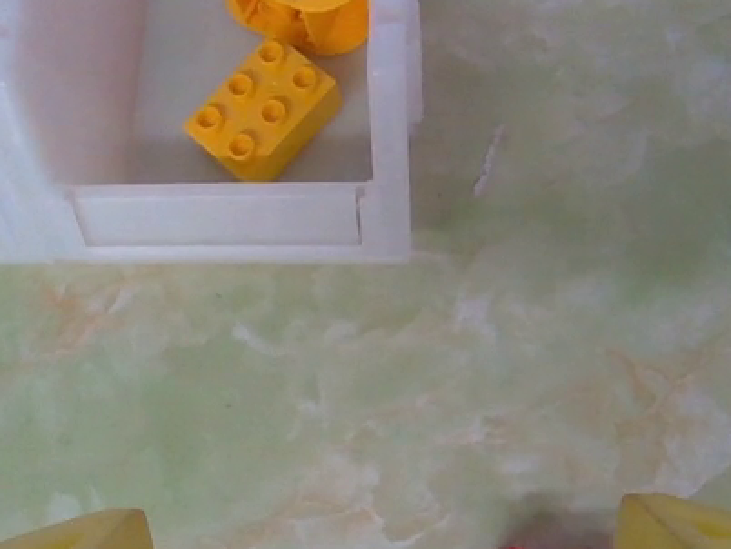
> How far off is the white container located at (95, 33) from whoever took this picture in meters? Format: JSON
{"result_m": 0.244}
> The yellow brick located at (260, 119) less wide than 0.07 m? Format: JSON
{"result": true}
> What depth does the camera see the yellow brick located at (260, 119) at in meters? Format: JSON
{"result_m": 0.243}
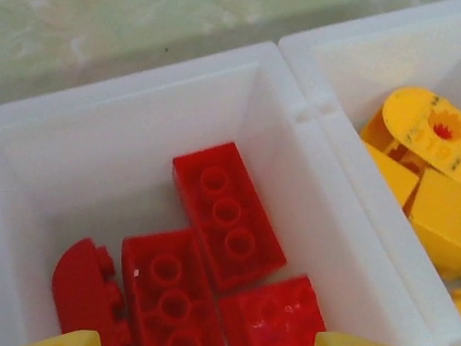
> How far off is the yellow lego cube located at (456, 222) from whoever took this picture in meters? Format: JSON
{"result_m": 0.188}
> The red lego located at (239, 246) less wide than 0.019 m? Format: JSON
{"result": false}
> What depth does the camera see the red lego located at (239, 246) at in meters? Format: JSON
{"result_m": 0.189}
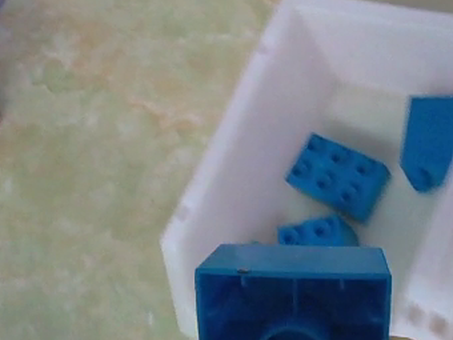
> How far off is the small blue plastic lego brick located at (335, 174) from whoever took this picture in meters? Format: JSON
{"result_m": 0.280}
> The small blue plastic lego brick located at (335, 174) less wide than 0.022 m? Format: JSON
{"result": false}
> What depth does the camera see the dark blue lego brick located at (293, 319) at in meters? Format: JSON
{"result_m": 0.083}
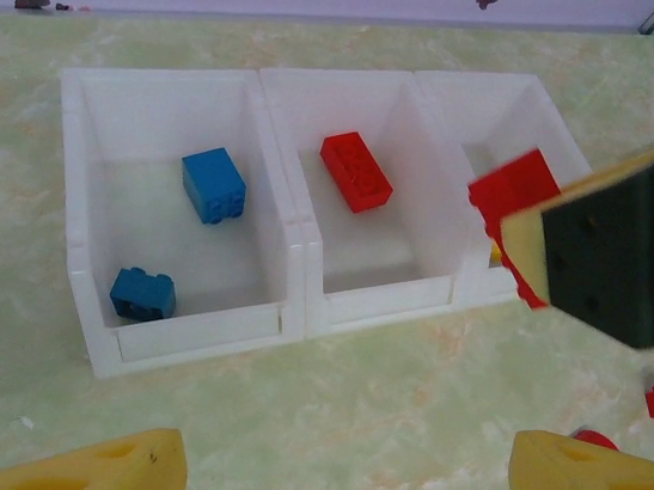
> How far off is the white three-part tray located at (298, 270) from whoever took this picture in meters? Format: JSON
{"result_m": 0.274}
> What depth does the camera see the blue lego located at (213, 182) at in meters? Format: JSON
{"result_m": 0.324}
